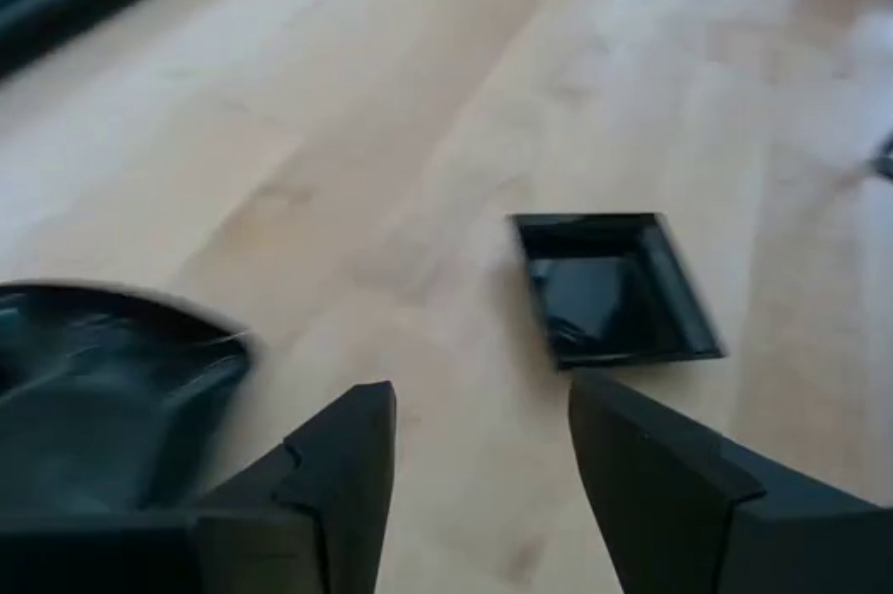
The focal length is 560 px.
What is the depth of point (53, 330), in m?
0.15
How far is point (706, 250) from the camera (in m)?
0.23
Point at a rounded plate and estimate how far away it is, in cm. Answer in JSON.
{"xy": [46, 390], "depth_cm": 14.3}
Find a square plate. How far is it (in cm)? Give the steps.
Location: (612, 291)
Endpoints: (531, 294), (689, 280)
Size in pixels = √((689 - 531)² + (294 - 280)²) = 159 px
True size ≈ 5.8 cm
Distance from the camera = focal length · true size / size in pixels = 560 · 5.8 / 159 = 20.4 cm
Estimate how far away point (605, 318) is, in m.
0.19
